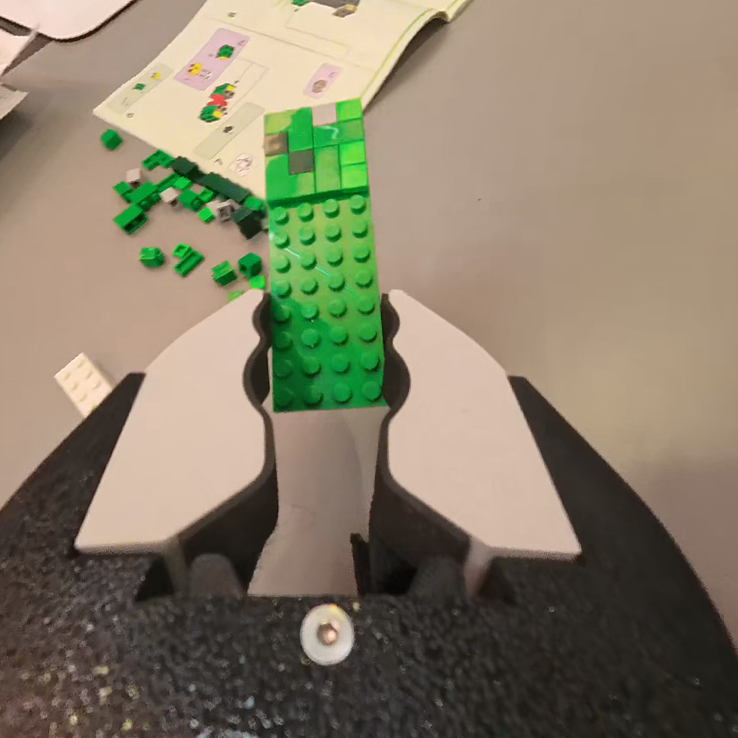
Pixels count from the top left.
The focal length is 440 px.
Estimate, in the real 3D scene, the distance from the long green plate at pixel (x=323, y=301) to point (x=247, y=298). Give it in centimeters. 2.2 centimeters
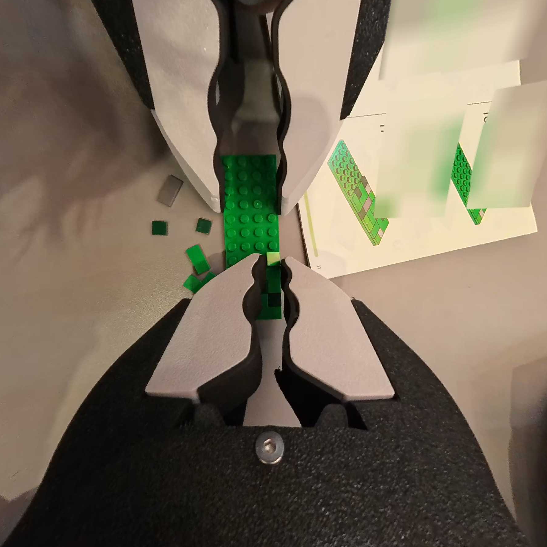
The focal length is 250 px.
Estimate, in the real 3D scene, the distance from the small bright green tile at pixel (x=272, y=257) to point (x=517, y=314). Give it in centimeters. 20.1 centimeters
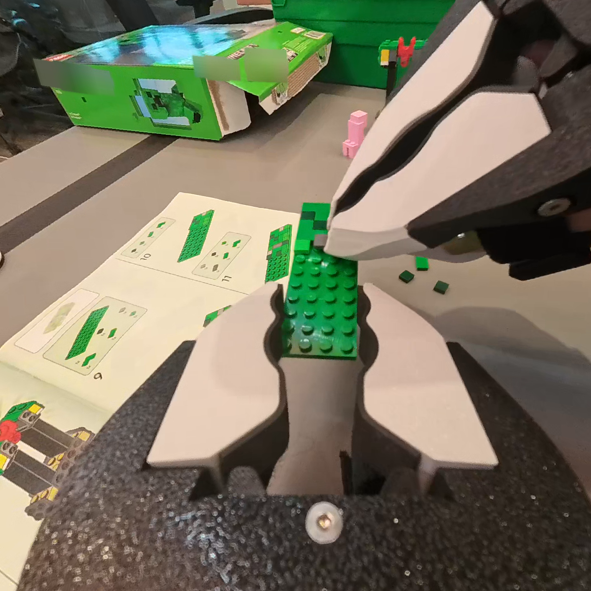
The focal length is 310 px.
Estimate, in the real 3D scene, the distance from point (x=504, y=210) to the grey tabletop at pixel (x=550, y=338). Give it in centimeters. 15.0 centimeters
